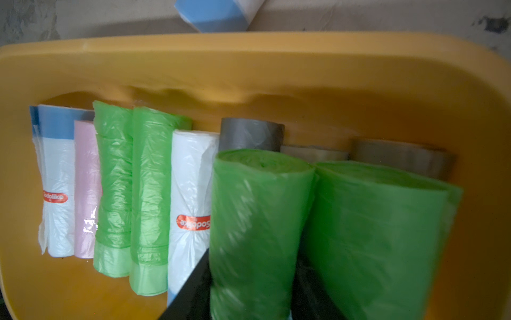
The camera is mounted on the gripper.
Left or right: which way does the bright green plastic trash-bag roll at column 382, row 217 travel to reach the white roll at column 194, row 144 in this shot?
left
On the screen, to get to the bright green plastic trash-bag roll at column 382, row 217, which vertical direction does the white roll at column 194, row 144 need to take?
down
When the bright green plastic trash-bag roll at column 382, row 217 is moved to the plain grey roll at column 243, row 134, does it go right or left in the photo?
left
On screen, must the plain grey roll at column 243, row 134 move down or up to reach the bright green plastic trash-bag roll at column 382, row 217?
down
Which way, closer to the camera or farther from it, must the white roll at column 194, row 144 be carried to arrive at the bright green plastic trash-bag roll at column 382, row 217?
closer
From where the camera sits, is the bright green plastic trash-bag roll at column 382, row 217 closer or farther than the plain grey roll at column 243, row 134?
closer
